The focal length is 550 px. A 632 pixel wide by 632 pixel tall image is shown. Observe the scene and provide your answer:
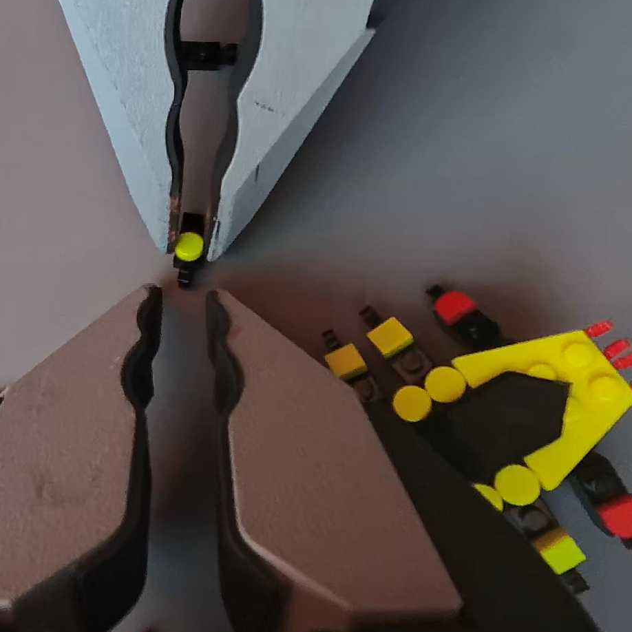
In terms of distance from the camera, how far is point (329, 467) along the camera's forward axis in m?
0.084

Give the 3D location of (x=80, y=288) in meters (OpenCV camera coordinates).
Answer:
(-0.067, -0.008, 0.147)

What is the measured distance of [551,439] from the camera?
0.407ft

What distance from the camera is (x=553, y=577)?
0.242 feet

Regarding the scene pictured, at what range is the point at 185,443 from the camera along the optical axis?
0.141m

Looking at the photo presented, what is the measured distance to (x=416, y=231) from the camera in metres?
0.169

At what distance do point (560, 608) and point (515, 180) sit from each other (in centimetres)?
13.2

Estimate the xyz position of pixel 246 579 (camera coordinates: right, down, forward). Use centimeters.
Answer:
(-0.9, 3.4, 6.9)

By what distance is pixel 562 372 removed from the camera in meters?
0.128

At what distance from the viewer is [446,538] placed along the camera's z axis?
0.076m

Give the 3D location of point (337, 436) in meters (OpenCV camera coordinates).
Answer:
(0.002, 0.019, 0.090)

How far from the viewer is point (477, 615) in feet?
0.221

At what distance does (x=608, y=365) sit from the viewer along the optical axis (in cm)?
12.8
